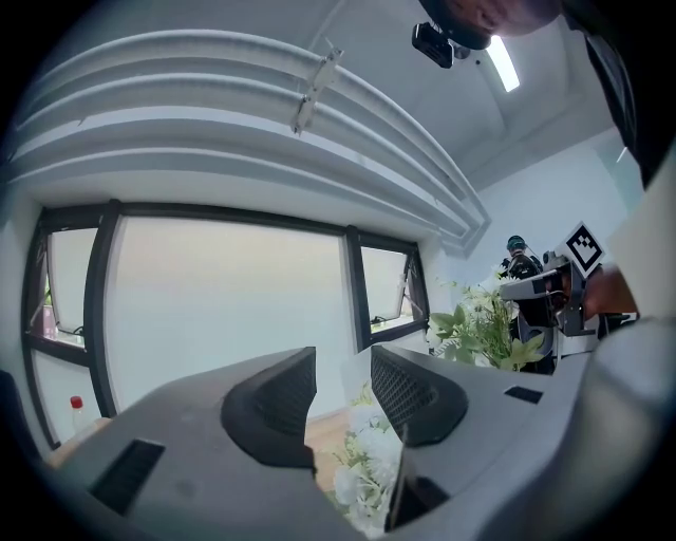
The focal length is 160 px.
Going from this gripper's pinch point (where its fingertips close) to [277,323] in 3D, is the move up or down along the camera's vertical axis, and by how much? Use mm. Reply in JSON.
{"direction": "down", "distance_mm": 261}

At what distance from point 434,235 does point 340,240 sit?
3.304 ft

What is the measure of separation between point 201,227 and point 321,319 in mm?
937

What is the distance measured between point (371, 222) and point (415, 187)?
1.683 ft

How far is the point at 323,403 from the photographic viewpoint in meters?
0.880

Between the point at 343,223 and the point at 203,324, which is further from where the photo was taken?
the point at 343,223

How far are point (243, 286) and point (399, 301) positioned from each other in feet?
4.886

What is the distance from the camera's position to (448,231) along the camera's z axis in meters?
1.752

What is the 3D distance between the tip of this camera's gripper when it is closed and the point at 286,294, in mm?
901

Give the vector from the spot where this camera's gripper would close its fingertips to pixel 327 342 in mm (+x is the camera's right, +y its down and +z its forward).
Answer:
(-87, 430, 896)

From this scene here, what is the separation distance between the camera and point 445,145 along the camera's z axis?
175.6cm

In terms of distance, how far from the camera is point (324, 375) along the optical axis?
0.939 meters

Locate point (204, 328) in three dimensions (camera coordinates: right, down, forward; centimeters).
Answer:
(-71.2, 30.4, 66.2)

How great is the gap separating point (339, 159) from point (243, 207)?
628mm

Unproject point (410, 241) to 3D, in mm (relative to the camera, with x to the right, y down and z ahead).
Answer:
(749, -309, 1600)

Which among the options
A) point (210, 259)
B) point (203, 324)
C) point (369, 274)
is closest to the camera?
point (203, 324)

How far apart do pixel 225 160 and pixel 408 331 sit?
5.691ft

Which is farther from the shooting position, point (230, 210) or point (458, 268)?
point (458, 268)

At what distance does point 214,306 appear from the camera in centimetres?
71.6

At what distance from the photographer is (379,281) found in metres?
1.488

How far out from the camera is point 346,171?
0.917 m

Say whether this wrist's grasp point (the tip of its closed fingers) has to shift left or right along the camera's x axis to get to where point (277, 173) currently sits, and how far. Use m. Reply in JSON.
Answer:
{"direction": "left", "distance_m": 0.323}

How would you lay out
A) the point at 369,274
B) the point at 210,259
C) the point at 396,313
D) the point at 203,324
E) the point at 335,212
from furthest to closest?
the point at 396,313, the point at 369,274, the point at 335,212, the point at 210,259, the point at 203,324

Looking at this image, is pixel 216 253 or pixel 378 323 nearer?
pixel 216 253

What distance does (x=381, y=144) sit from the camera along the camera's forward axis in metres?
0.710

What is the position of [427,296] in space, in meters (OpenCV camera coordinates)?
(0.900, 0.268, 1.513)

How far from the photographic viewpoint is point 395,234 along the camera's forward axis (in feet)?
4.623
